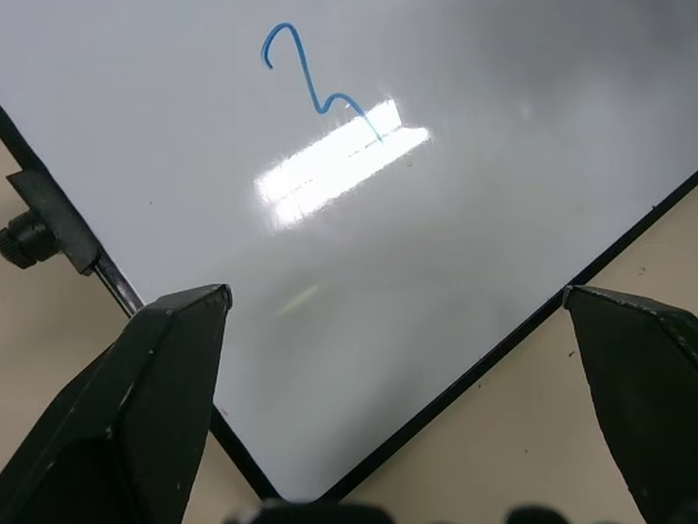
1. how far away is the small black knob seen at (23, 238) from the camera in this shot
Approx. 136 millimetres
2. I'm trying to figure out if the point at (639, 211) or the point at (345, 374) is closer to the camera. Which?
The point at (345, 374)
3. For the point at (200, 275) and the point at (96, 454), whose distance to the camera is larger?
The point at (200, 275)
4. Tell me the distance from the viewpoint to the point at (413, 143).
Approx. 176 millimetres
